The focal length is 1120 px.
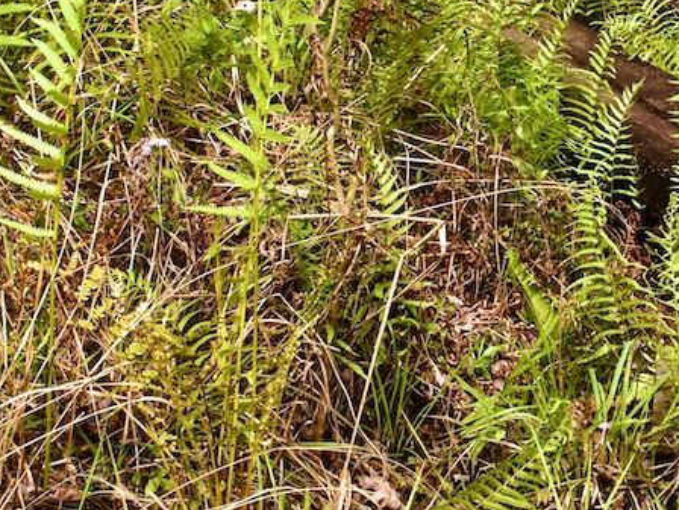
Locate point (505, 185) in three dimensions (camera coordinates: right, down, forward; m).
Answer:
(0.41, -0.17, 2.74)

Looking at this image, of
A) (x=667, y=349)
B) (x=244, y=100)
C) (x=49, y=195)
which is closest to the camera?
(x=49, y=195)

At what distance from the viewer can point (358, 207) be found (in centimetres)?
239

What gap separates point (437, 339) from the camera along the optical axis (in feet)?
8.25

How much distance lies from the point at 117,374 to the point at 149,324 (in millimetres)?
164

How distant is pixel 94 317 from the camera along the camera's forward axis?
202 centimetres

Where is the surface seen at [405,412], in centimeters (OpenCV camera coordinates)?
(14, 33, 242)

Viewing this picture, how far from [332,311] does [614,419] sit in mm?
621

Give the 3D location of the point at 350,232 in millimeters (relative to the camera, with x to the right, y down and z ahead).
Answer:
(26, -46, 2252)

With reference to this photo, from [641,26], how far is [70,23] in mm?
2287

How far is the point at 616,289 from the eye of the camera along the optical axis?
232cm

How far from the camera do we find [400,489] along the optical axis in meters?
2.25

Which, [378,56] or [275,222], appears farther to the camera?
[378,56]

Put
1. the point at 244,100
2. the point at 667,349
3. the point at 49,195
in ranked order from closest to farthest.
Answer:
1. the point at 49,195
2. the point at 667,349
3. the point at 244,100

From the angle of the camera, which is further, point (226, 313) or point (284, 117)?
point (284, 117)

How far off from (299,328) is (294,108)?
2.86ft

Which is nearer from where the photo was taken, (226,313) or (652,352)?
(226,313)

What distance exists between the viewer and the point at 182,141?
9.07 ft

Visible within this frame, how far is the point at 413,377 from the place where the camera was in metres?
2.45

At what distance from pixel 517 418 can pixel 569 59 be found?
1543 millimetres

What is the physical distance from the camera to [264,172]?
196cm

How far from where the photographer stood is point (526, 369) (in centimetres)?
235

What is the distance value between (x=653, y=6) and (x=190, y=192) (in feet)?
6.40
